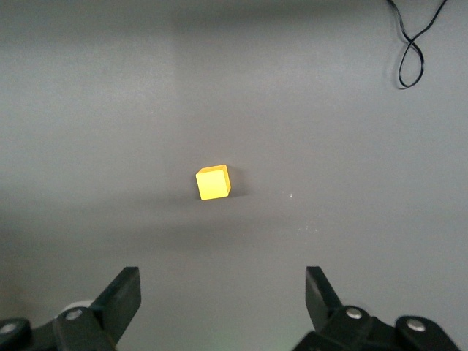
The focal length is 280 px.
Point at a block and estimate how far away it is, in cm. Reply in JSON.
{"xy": [213, 182], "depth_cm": 50.2}
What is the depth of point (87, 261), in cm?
62.2
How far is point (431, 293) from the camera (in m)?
0.575
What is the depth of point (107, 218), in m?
0.594
